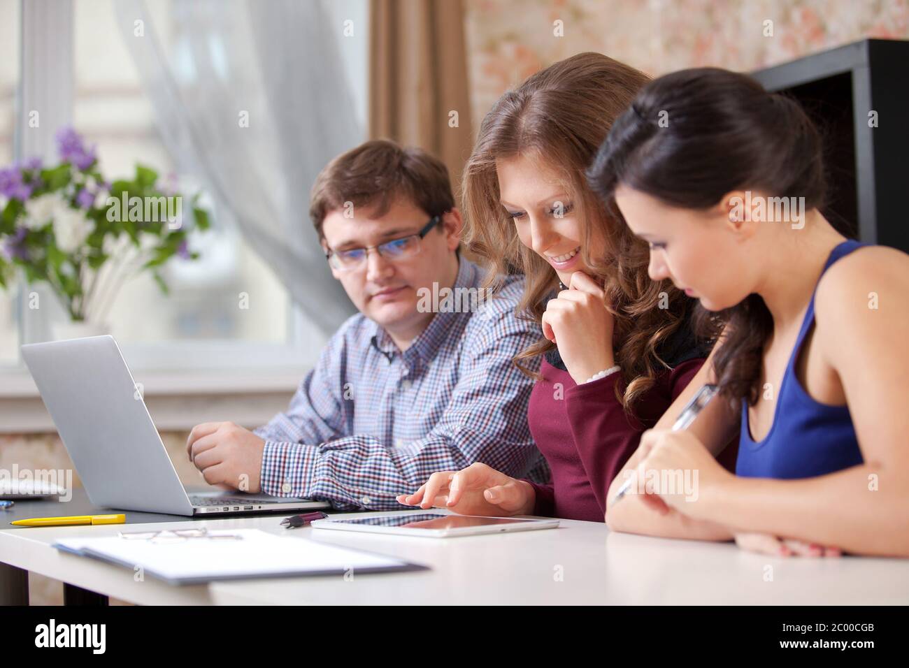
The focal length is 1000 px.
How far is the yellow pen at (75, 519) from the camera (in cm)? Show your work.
Edge pixels: (11, 524), (125, 518)
True span parallel to the image plane ≈ 14.6 cm
Span in pixels = √((125 − 11)² + (524 − 518)²) = 114 px
Distance from the camera = focal length × true span / span in pixels = 1000 × 14.6 / 114 = 128.1 cm
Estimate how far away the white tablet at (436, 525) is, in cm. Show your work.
Edge pixels: (311, 525), (559, 525)
True span parallel to the image plane ≈ 28.2 cm
Span in pixels = 559 − 311 = 248 px
Distance from the camera = focal length × true span / span in pixels = 1000 × 28.2 / 248 = 113.7 cm
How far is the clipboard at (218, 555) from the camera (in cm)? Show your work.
Edge pixels: (54, 543), (426, 569)
True span parallel to the image plane ≈ 33.0 cm
Span in pixels = √((426 − 54)² + (569 − 543)²) = 373 px
Distance from the camera = focal length × true span / span in pixels = 1000 × 33.0 / 373 = 88.5 cm
